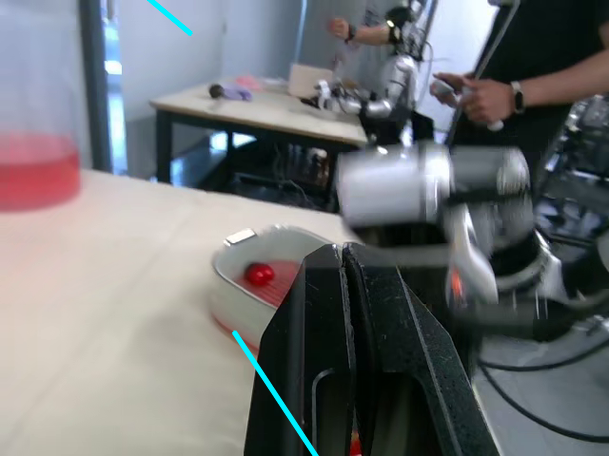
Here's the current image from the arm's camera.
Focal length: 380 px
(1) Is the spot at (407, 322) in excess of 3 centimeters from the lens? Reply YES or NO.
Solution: YES
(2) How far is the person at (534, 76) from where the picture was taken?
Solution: 90.8 centimeters
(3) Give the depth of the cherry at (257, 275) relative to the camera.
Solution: 42.2 centimeters
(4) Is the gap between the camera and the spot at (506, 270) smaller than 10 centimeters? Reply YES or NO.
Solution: NO
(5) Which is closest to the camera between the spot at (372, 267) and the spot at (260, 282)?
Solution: The spot at (372, 267)
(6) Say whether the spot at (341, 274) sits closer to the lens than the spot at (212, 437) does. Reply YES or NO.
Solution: YES
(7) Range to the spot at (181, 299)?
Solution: 42.0 centimeters
